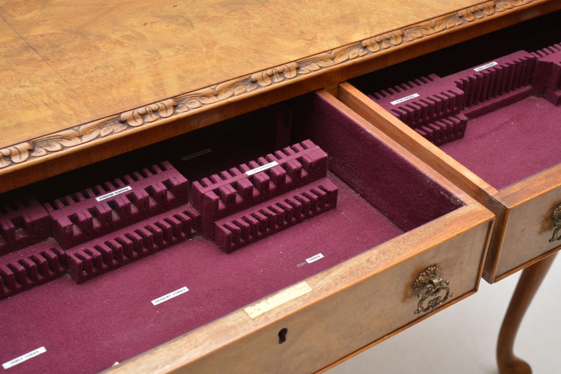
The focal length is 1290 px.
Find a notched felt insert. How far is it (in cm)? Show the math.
Pixel: (119, 206)
Opposite edges: (53, 227), (186, 180)
Apparent span = √((186 - 53)² + (227 - 180)²) = 141 px
Actual span ≈ 17.0 cm
Depth = focal length · actual span / apparent span = 1290 · 17.0 / 141 = 155.5 cm
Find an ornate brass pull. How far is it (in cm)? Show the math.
Pixel: (431, 289)
Opposite edges: (428, 311), (434, 265)
Apparent span = √((434 - 428)² + (311 - 265)²) = 46 px
Actual span ≈ 5.5 cm
Depth = focal length · actual span / apparent span = 1290 · 5.5 / 46 = 154.2 cm
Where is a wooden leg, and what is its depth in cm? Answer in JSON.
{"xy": [514, 319], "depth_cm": 217.4}
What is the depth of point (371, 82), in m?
1.884
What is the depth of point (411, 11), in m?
1.777
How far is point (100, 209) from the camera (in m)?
1.529
